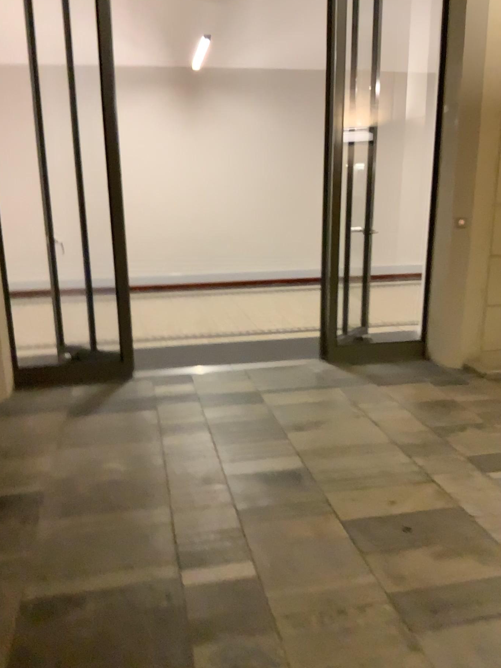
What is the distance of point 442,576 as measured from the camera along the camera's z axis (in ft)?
7.72

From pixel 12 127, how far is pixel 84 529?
322cm

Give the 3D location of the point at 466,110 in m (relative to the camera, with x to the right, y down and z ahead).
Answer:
(1.62, -1.67, 4.45)

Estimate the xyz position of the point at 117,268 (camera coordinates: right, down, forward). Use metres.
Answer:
(-1.01, -0.50, 4.53)

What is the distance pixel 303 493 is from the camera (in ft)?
9.79

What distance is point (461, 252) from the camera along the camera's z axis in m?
4.67

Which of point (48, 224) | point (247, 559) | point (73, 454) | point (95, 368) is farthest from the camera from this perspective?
point (95, 368)

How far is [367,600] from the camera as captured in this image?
7.26 ft

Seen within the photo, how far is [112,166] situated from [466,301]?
2.94 m

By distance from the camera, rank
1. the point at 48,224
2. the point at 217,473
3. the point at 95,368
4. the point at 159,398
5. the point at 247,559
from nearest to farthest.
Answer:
1. the point at 247,559
2. the point at 217,473
3. the point at 48,224
4. the point at 159,398
5. the point at 95,368

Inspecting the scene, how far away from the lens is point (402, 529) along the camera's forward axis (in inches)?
105

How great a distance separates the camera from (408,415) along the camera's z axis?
3.93 metres

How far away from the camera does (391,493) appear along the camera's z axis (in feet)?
9.77

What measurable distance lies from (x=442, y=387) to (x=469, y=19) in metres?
2.71

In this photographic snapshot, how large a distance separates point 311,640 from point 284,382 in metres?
2.65

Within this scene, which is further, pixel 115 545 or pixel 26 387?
pixel 26 387

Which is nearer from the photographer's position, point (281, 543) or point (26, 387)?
point (281, 543)

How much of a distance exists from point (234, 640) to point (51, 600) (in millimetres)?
724

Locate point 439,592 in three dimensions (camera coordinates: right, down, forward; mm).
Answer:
(714, 979, 2255)

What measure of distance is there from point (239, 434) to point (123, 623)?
5.41 feet

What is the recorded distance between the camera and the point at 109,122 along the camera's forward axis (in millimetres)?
4329

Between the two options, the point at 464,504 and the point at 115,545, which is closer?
the point at 115,545

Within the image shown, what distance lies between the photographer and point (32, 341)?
4986 millimetres
